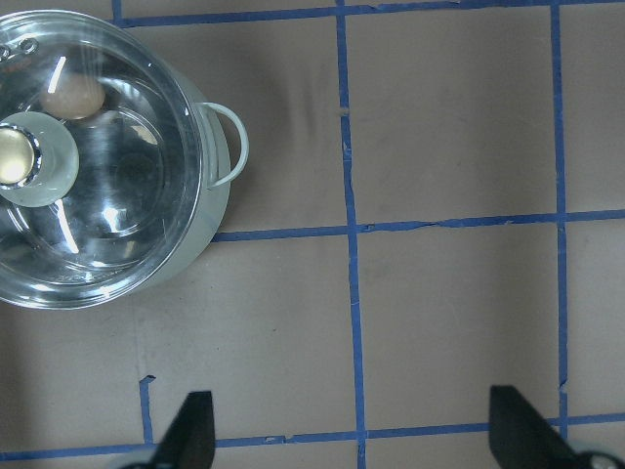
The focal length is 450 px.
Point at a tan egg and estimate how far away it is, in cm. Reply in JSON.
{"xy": [76, 98], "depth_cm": 42.2}
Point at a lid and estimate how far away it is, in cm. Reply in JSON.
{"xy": [101, 144], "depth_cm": 45.2}
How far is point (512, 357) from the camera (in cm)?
51.8
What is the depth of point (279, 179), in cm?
50.0
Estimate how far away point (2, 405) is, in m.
0.512
